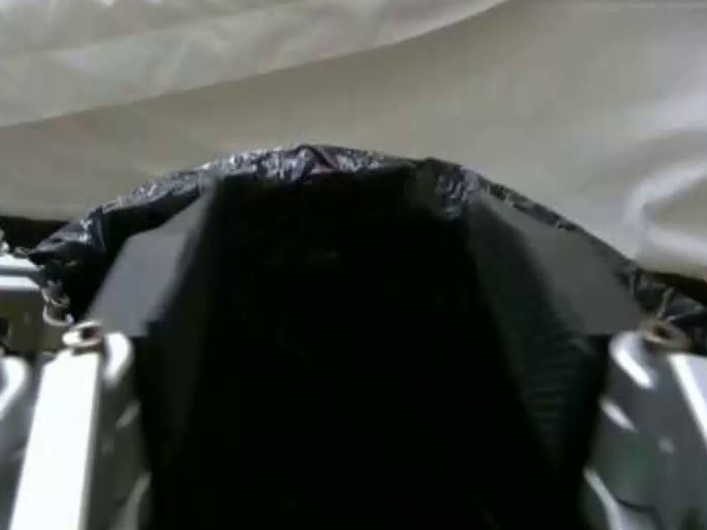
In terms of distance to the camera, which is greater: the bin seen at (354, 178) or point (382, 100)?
Of the bin seen at (354, 178) and point (382, 100), the camera is farther from point (382, 100).

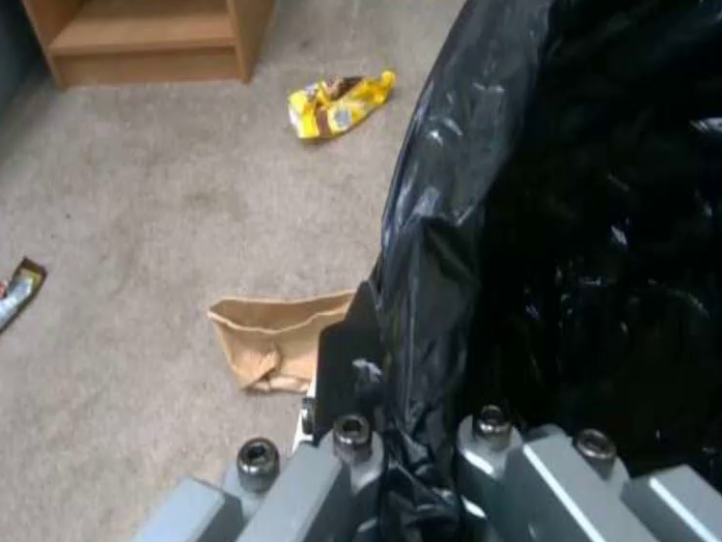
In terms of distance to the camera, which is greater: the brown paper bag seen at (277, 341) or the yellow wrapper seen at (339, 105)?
Of the brown paper bag seen at (277, 341) and the yellow wrapper seen at (339, 105), the camera is farther from the yellow wrapper.

